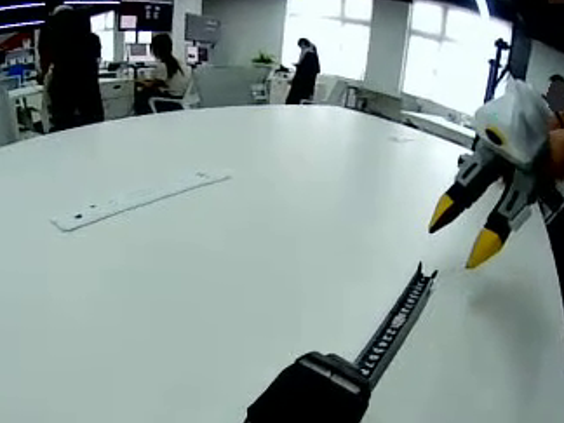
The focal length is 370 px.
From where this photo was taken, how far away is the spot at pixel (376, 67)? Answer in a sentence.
Measured from the camera, the spot at pixel (376, 67) is 574.1 centimetres away.
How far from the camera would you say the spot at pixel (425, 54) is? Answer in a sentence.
The distance between the lens and the spot at pixel (425, 54) is 526.4 centimetres.
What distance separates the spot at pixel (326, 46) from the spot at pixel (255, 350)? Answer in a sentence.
distance from the spot at pixel (326, 46) to the spot at pixel (255, 350) is roughly 671.7 centimetres
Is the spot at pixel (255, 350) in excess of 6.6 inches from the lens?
yes
